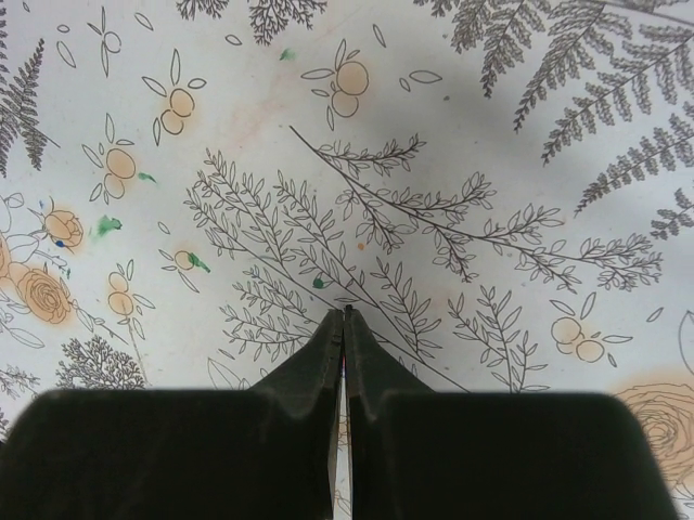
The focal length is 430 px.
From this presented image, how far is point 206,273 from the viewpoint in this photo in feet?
0.548

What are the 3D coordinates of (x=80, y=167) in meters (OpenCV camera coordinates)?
(-0.105, -0.038, 0.166)

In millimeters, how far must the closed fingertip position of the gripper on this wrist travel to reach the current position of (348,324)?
23

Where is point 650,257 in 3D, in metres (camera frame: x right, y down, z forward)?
(0.090, -0.002, 0.125)

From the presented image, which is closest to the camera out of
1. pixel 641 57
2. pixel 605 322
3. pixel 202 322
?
pixel 641 57

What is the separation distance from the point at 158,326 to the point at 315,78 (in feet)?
0.398

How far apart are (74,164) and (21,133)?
0.085 ft

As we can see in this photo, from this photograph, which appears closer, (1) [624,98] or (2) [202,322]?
(1) [624,98]

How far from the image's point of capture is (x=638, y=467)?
0.030 meters

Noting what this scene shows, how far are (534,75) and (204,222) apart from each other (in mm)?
120

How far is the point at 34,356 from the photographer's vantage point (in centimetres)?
21.0

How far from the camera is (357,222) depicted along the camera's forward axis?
145mm

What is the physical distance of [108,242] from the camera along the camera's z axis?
0.572ft

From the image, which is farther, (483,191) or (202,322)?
(202,322)

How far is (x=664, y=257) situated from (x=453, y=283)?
6.1cm

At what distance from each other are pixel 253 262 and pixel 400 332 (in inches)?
2.38

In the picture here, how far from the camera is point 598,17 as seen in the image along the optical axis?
0.360 feet

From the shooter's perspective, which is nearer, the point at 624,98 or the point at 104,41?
the point at 624,98

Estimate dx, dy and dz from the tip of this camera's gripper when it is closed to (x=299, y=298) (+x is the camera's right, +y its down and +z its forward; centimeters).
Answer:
(-1.6, -0.7, 1.1)

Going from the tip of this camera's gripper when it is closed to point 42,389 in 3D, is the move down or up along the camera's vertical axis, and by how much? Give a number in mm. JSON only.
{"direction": "down", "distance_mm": 45}

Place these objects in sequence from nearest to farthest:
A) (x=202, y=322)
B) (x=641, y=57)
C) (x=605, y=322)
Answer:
1. (x=641, y=57)
2. (x=605, y=322)
3. (x=202, y=322)

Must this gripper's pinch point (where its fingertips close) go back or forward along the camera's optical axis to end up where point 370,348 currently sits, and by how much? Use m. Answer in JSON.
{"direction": "back", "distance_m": 0.045}

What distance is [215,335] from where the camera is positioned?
17.6cm

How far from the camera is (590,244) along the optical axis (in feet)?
0.420

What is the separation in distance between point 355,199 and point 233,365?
0.293ft

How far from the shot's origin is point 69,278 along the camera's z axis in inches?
7.36

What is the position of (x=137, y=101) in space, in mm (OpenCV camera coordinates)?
(-75, -58, 151)
